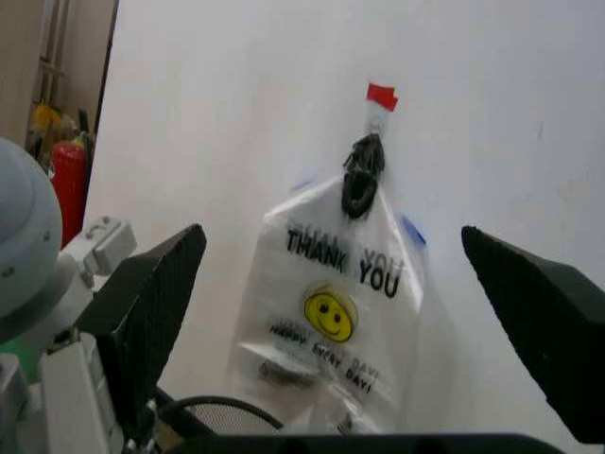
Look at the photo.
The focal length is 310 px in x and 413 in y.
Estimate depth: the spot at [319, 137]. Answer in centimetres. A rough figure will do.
The camera sees the spot at [319, 137] at a depth of 64 centimetres.

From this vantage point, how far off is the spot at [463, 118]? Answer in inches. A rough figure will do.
From where the picture was taken, the spot at [463, 118] is about 21 inches away.

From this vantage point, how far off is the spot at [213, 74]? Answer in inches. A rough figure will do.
The z-distance from the camera to the spot at [213, 74] is 29 inches.

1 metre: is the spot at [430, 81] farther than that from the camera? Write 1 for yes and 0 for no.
0

